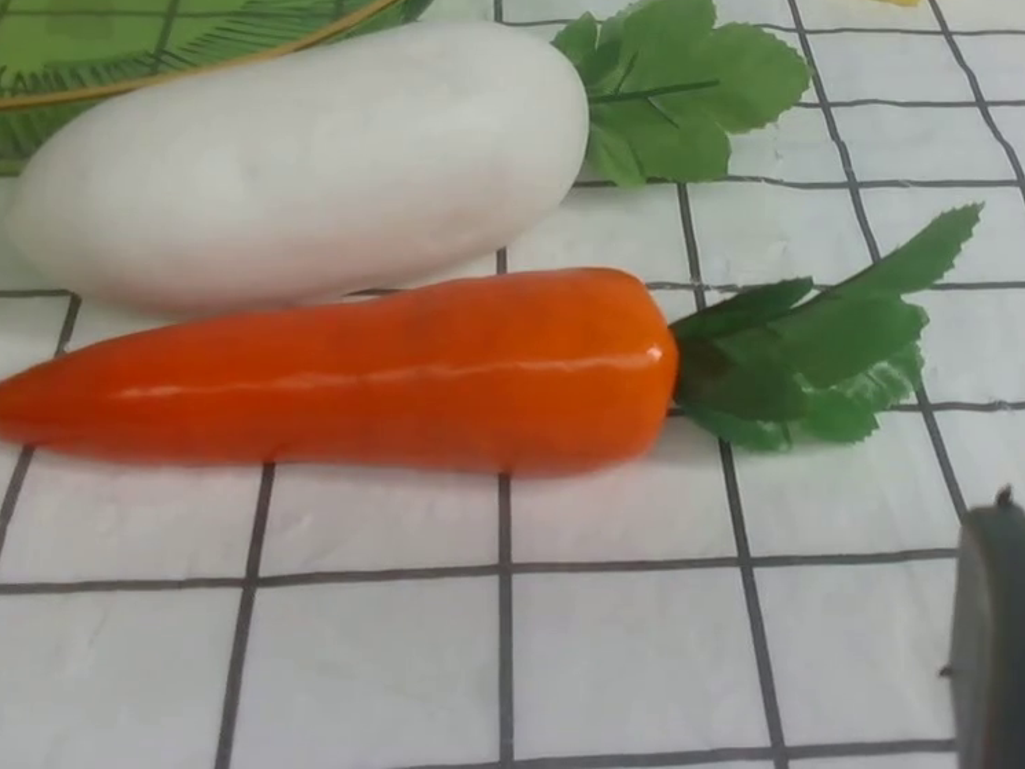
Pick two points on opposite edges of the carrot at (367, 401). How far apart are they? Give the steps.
True size ≈ 18.5 cm
Opposite edges: (46, 448), (924, 321)
Size in pixels = √((924 − 46)² + (448 − 321)²) = 887 px
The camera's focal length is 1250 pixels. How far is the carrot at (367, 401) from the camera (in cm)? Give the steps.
Distance from the camera = focal length × true size ÷ size in pixels = 1250 × 18.5 ÷ 887 = 26.1 cm
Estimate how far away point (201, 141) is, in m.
0.27
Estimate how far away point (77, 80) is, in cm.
36.2
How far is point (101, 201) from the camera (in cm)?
26.5
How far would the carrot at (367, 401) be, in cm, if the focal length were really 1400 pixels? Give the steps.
Distance from the camera = focal length × true size ÷ size in pixels = 1400 × 18.5 ÷ 887 = 29.2 cm
